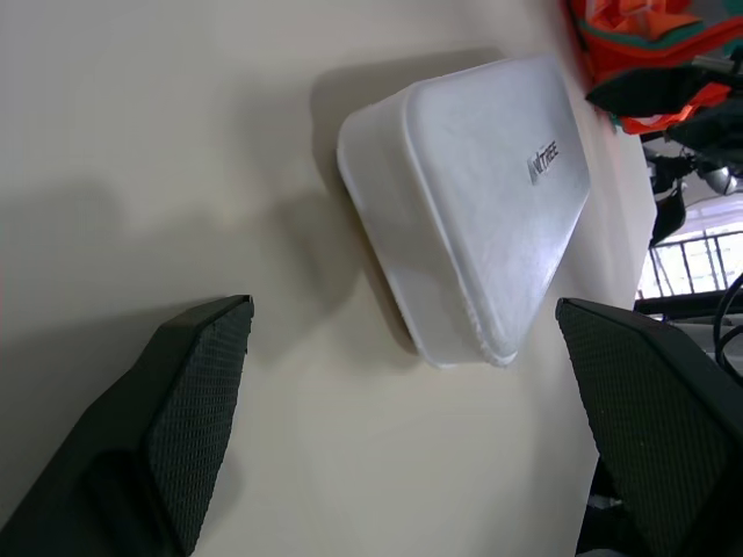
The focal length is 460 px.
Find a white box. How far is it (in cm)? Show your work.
Pixel: (466, 171)
Opposite edges: (437, 78), (518, 348)
Apparent size = √((518 - 437)² + (348 - 78)²) = 282 px
Real size ≈ 7.6 cm
Distance from the camera = focal length × real size / apparent size = 460 × 7.6 / 282 = 12.4 cm
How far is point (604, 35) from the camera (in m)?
0.413
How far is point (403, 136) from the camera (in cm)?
10.6
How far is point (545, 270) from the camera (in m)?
0.160
